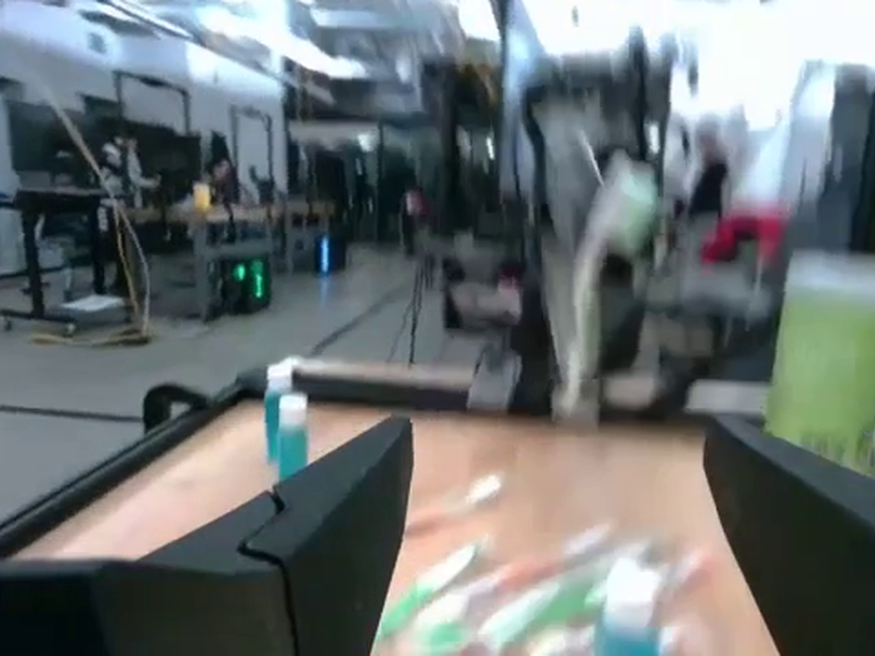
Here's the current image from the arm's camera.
<question>Distance between end-effector fingertips and the toothbrush located at column 431, row 518? In cm, please.</question>
<answer>41.8</answer>
